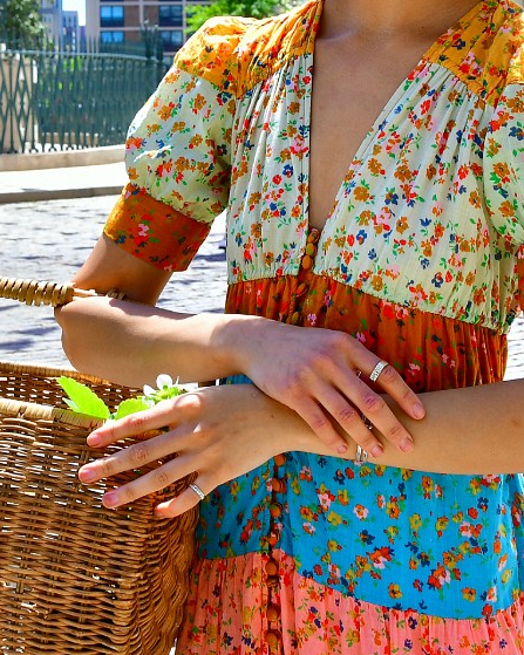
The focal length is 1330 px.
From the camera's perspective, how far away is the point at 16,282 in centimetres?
159

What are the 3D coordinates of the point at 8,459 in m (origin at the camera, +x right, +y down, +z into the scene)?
(-0.26, 0.14, 1.38)

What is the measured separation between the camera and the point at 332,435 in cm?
134

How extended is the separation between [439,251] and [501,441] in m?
0.21

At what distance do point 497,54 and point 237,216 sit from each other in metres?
0.36

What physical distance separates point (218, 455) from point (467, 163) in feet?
1.31

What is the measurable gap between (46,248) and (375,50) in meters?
9.74

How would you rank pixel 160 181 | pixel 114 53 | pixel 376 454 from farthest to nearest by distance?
pixel 114 53 → pixel 160 181 → pixel 376 454

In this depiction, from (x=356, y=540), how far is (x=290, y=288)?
0.93 feet

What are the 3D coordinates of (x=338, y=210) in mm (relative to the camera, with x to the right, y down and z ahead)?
(83, -127, 1448)

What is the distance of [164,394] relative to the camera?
1.37 meters

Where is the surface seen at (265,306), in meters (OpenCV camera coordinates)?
(0.00, -0.02, 1.52)

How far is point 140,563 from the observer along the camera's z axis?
1329mm

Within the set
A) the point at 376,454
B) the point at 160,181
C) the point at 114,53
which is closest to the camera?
the point at 376,454

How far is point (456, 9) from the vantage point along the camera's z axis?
154cm

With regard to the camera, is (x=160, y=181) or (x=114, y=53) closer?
(x=160, y=181)

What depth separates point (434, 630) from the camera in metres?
1.46

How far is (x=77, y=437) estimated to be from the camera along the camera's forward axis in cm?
135

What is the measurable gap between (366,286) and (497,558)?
0.33 metres

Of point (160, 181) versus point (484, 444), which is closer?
point (484, 444)

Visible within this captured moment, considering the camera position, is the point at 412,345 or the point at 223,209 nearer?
the point at 412,345

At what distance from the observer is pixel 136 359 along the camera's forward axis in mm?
1522

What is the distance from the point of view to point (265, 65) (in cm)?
160
